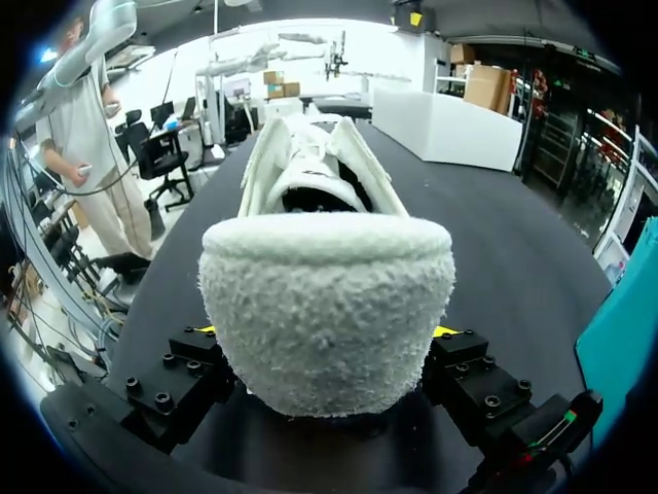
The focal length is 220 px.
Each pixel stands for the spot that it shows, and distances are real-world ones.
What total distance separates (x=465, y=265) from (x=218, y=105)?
7.465 feet

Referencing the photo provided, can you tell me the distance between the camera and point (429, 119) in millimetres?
330

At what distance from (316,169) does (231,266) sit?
7.9cm

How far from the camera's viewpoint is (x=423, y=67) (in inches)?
122.83

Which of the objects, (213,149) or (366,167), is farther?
(213,149)

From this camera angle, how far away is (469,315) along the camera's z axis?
0.444 ft

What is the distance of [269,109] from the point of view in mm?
3019

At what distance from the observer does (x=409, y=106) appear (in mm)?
386

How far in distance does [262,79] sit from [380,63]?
222.0 centimetres

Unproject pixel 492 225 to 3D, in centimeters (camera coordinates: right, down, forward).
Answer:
(21.0, -2.2, 22.5)

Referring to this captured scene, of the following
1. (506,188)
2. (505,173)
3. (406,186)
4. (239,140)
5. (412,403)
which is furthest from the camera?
(239,140)

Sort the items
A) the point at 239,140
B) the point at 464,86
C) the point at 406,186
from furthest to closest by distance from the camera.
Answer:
the point at 464,86 > the point at 239,140 > the point at 406,186

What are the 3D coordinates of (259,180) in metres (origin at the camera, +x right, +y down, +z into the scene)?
(-0.034, -0.030, 0.098)

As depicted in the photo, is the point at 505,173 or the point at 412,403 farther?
the point at 505,173

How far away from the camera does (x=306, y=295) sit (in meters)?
0.046

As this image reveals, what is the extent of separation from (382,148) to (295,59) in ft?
7.058

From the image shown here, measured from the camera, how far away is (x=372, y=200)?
0.330 ft

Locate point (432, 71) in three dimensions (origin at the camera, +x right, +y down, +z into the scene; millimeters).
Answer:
(2205, -3725, 3251)

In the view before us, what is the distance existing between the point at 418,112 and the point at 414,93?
4.8 centimetres

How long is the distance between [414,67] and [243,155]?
474.9 cm

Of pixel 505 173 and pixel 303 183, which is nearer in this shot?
pixel 303 183

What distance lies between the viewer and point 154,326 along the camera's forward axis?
122 millimetres

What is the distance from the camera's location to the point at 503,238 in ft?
0.678
